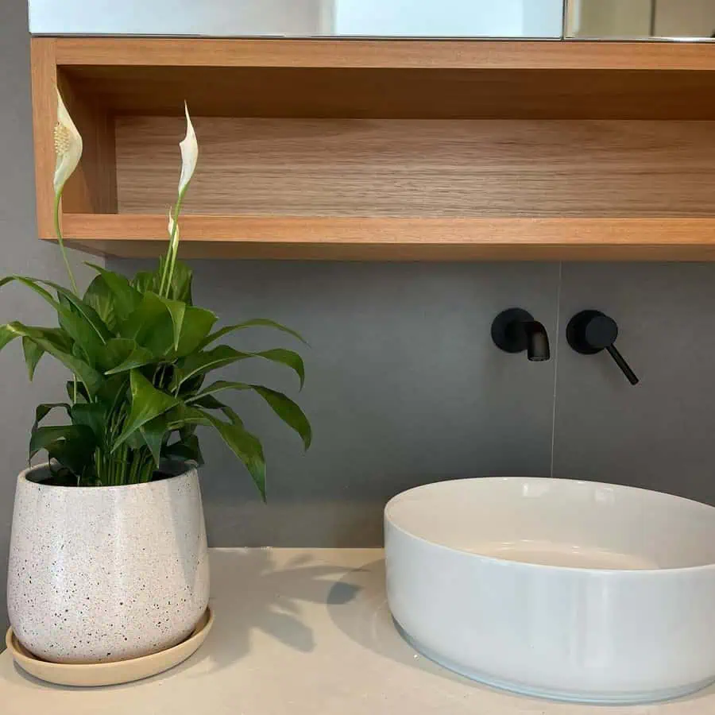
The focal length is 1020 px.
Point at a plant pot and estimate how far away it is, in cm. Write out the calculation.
Pixel: (106, 566)
Edges: (9, 597), (204, 538)
Size in pixels = sqrt((204 - 9)^2 + (597 - 538)^2) = 204 px
Real size ≈ 18.6 cm
Distance = focal length * real size / size in pixels = 1020 * 18.6 / 204 = 93.0 cm
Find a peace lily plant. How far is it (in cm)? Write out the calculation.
Pixel: (123, 450)
Edges: (95, 681), (187, 113)
Size in pixels = sqrt((187 - 95)^2 + (681 - 113)^2) = 575 px
Real size ≈ 52.7 cm
Distance = focal length * real size / size in pixels = 1020 * 52.7 / 575 = 93.5 cm
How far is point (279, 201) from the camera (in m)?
1.23
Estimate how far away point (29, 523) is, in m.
0.93
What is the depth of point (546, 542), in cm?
118.2
